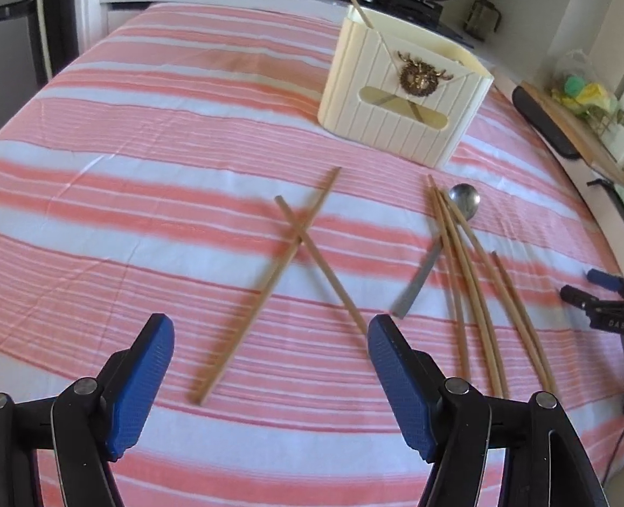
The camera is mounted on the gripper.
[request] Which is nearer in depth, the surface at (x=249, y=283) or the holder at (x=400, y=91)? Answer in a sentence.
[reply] Looking at the surface at (x=249, y=283) and the holder at (x=400, y=91), the camera sits closer to the surface at (x=249, y=283).
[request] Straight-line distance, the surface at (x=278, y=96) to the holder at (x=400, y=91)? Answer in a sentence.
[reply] The surface at (x=278, y=96) and the holder at (x=400, y=91) sit about 14.5cm from each other.
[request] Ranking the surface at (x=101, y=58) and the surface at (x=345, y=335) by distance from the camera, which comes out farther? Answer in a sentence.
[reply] Between the surface at (x=101, y=58) and the surface at (x=345, y=335), the more distant from the lens is the surface at (x=101, y=58).
